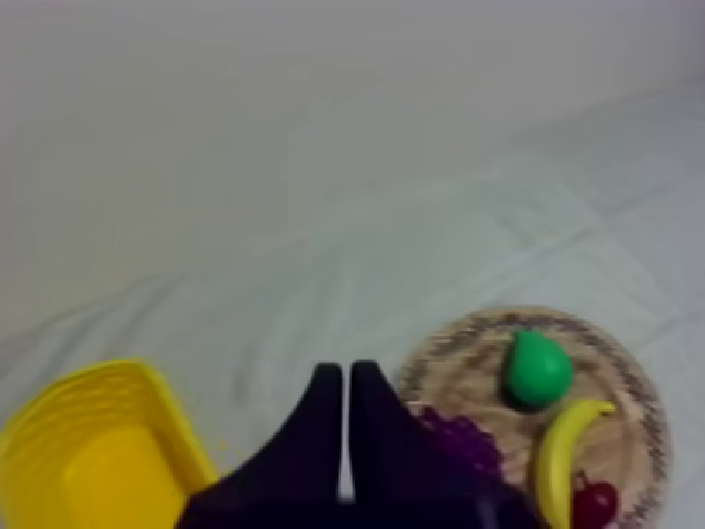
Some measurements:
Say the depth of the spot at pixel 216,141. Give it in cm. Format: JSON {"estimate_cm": 57}
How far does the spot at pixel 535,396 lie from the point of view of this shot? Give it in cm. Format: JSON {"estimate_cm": 52}
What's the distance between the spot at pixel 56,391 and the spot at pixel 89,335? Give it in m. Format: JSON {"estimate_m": 0.17}
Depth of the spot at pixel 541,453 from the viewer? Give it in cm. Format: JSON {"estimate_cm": 49}
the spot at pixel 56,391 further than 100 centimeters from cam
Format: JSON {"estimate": false}
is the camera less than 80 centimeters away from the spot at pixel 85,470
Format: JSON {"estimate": true}
